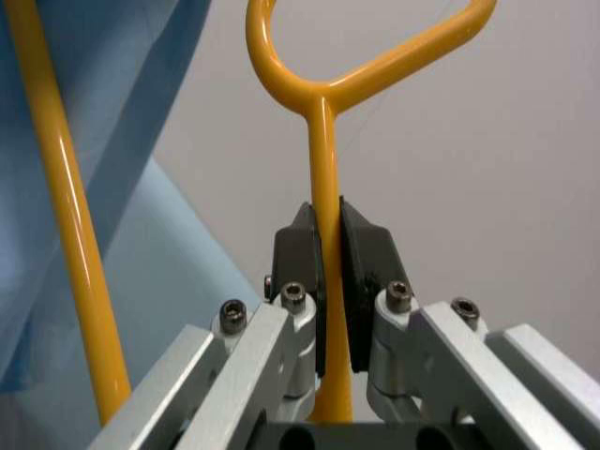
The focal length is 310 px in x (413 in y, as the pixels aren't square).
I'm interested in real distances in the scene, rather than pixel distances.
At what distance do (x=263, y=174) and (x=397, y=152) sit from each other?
290mm

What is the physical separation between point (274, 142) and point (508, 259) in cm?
52.1

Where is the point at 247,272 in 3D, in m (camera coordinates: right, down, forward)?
(-0.102, 0.069, 0.630)

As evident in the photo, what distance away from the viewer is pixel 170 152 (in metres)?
0.659

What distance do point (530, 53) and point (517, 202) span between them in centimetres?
24.5

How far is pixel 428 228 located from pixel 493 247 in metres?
0.134

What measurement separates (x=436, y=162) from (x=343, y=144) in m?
0.199

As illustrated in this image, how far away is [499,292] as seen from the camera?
2.016 ft

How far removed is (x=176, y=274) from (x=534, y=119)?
780 millimetres

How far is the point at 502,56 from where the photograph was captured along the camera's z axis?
0.652m

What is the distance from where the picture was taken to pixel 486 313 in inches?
24.33

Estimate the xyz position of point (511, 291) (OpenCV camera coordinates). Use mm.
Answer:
(436, 97, 613)

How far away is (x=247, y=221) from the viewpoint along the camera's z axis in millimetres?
640

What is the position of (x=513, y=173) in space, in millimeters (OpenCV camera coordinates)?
(455, -85, 635)

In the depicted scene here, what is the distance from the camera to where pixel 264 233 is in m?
0.638

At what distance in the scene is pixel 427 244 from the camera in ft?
2.070

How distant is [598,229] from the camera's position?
61.2cm

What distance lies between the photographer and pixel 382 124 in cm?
66.0
